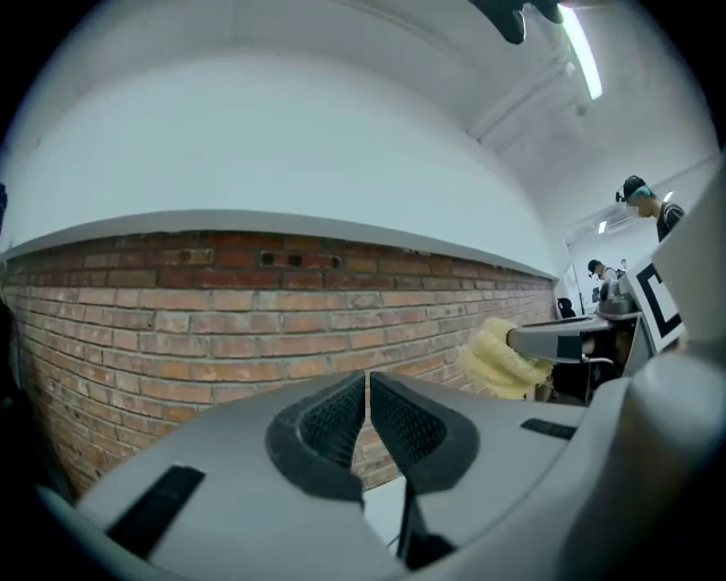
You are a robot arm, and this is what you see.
| the sponge located at (497, 356) → point (289, 291) length | 45 cm |
| point (281, 148) → point (219, 176) length | 18 cm |
| the sponge located at (497, 356) camera distance | 15 cm |
| point (281, 148) z-depth | 36 cm |
| point (289, 291)-point (402, 140) closer to camera | point (289, 291) |
| camera range gap point (397, 237) over point (464, 407) | 44 cm |
